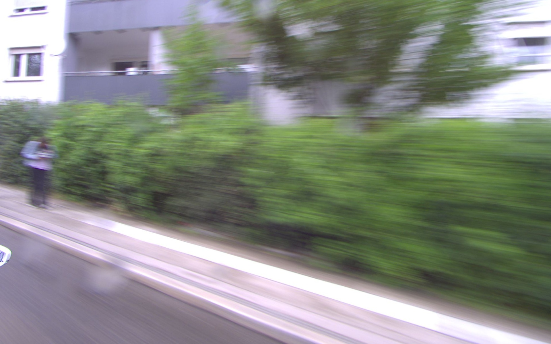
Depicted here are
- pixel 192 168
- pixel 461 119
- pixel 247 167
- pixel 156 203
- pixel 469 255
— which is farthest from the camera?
pixel 156 203

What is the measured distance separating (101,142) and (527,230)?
8.15 m

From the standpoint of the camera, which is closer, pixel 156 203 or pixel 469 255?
pixel 469 255

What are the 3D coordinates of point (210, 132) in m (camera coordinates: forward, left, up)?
(5.46, 1.29, 0.88)

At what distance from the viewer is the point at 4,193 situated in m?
7.80

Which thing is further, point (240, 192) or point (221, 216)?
point (221, 216)

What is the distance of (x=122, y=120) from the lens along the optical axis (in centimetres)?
674

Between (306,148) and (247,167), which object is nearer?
(306,148)

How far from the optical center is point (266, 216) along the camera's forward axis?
5304 millimetres

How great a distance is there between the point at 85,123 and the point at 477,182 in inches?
321

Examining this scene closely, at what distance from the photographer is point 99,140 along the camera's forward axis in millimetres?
6853

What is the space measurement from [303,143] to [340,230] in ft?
4.73

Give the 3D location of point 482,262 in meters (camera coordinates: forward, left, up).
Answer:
(3.67, -2.66, -1.03)

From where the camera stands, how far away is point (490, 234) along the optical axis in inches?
142

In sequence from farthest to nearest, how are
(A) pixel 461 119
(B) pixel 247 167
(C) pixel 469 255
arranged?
(B) pixel 247 167 → (A) pixel 461 119 → (C) pixel 469 255

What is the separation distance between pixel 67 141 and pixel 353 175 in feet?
23.5

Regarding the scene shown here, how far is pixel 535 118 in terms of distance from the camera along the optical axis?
3.68 metres

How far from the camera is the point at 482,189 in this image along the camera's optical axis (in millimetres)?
3510

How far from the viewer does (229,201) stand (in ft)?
18.6

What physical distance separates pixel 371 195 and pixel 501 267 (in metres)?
1.79

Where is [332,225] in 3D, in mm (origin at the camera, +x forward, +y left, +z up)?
(4248, -833, -666)

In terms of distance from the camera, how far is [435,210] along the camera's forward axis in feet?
13.2

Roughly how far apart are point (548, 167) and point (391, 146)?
181cm
